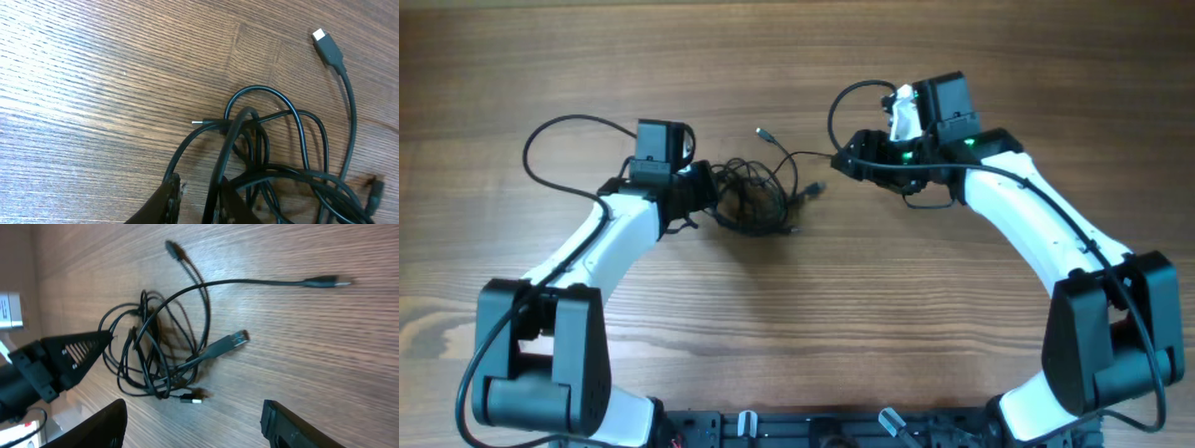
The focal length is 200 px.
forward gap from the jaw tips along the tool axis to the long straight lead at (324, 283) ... 7.9 centimetres.
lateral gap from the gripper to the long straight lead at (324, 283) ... 9.3 centimetres to the right.
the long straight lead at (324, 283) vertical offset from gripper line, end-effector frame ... 4.5 centimetres up.
